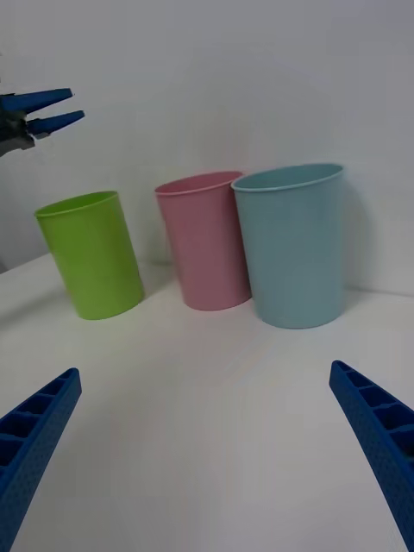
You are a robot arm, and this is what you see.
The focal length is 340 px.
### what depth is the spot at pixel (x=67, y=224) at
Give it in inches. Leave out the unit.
22.5

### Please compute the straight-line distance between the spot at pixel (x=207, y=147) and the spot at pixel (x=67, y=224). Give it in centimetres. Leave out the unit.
28.4

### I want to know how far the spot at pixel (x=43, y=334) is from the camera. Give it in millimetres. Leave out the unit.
642

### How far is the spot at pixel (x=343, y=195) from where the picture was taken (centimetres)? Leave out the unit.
50.6

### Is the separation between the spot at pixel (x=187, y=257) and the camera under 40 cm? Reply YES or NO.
NO

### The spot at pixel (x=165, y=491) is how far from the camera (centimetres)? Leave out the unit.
32.1

